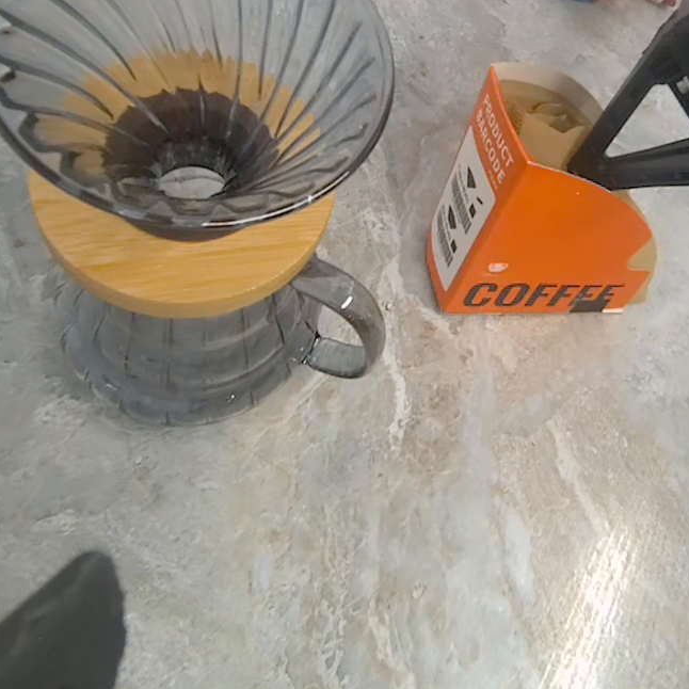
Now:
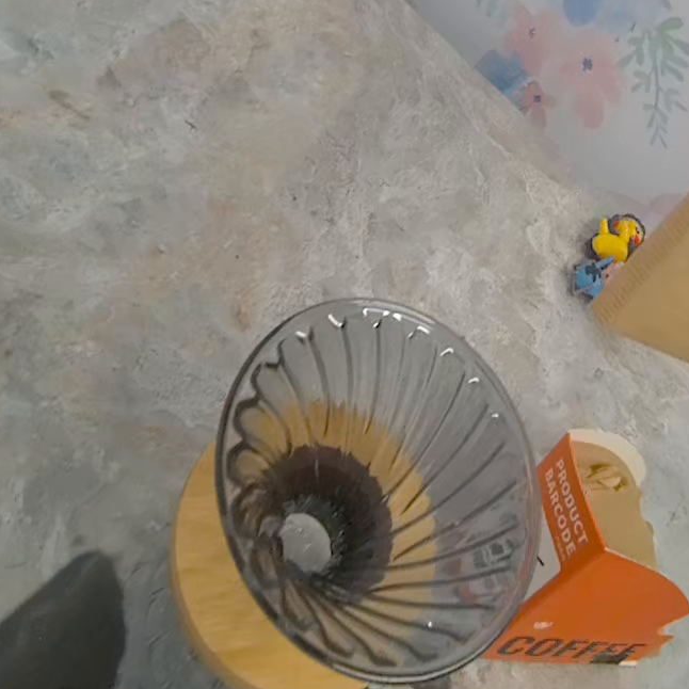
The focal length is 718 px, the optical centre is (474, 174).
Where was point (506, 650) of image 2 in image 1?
[471, 299]
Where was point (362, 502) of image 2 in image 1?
[238, 133]
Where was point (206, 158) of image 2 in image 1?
out of view
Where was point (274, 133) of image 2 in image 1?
out of view
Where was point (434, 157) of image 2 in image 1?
out of view
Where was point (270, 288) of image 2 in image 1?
hidden
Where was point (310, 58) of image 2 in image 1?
out of view
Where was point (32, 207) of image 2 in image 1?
out of view
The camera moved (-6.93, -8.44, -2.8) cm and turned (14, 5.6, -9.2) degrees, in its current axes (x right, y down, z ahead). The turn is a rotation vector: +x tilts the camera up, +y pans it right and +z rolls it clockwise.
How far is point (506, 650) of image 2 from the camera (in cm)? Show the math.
Same point in image 1: (471, 299)
Lens distortion: small, but non-square pixels can throw off triangulation
Depth by eye ≈ 36.8 cm
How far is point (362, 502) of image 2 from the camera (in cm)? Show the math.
Same point in image 1: (238, 133)
Lens distortion: small, but non-square pixels can throw off triangulation
Depth by eye ≈ 28.4 cm
